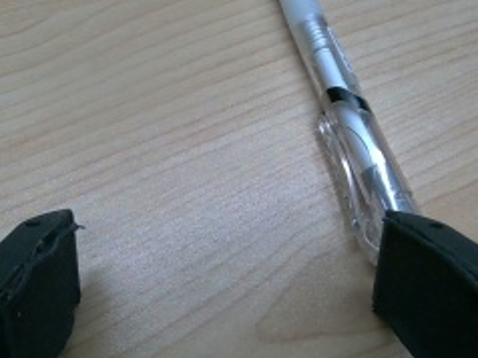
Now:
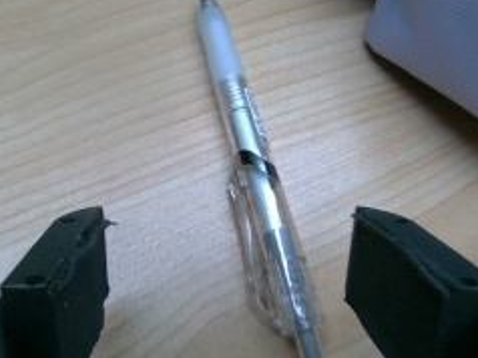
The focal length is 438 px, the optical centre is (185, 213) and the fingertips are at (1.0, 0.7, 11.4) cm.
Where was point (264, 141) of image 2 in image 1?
[353, 78]
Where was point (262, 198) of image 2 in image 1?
[357, 136]
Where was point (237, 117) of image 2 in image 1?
[321, 57]
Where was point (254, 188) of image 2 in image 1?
[345, 127]
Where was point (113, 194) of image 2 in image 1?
[196, 138]
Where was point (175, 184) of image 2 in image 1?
[258, 127]
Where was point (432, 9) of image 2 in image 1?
out of view
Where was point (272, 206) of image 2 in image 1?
[370, 143]
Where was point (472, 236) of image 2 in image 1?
out of view
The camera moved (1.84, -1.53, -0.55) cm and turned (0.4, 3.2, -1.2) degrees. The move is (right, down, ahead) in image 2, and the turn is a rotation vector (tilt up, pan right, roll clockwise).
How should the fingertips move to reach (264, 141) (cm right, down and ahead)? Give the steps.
In image 1: (353, 78)
Lens distortion: small
With the camera's turn undone = (353, 78) rotated by (-0.4, -3.2, 1.2) degrees = (328, 87)
Parallax in x = 328 - 264 = 64 px
Pixels from centre = 328 - 185 = 143 px
Depth = (focal length * move right - pixels from centre * move ahead) / parallax = (438 * 1.84 - 143 * (-0.55)) / 64 = (805.92 - (-78.65)) / 64 = 884.57 / 64 = 13.8 cm
Right of the camera = (x - centre x) * depth / focal length = (264 - 185) * 13.8 / 438 = 2.5 cm
Down from the camera = (y - centre y) * depth / focal length = (141 - 213) * 13.8 / 438 = -2.3 cm
From the fingertips = (right, down, depth) - fingertips = (2.5, -2.3, 13.8) - (1.0, 0.7, 11.4) = (1.5, -3.0, 2.4) cm
If I closed now, would that point be between the fingertips? no
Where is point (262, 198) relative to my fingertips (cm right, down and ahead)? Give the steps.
In image 1: (357, 136)
Lens distortion: small
With the camera's turn undone = (357, 136) rotated by (-0.4, -3.2, 1.2) degrees = (331, 144)
Parallax in x = 331 - 262 = 69 px
Pixels from centre = 331 - 185 = 146 px
Depth = (focal length * move right - pixels from centre * move ahead) / parallax = (438 * 1.84 - 146 * (-0.55)) / 69 = (805.92 - (-80.3)) / 69 = 886.22 / 69 = 12.8 cm
Right of the camera = (x - centre x) * depth / focal length = (262 - 185) * 12.8 / 438 = 2.3 cm
Down from the camera = (y - centre y) * depth / focal length = (198 - 213) * 12.8 / 438 = -0.4 cm
From the fingertips = (right, down, depth) - fingertips = (2.3, -0.4, 12.8) - (1.0, 0.7, 11.4) = (1.3, -1.1, 1.4) cm
If I closed now, would that point be between the fingertips? no
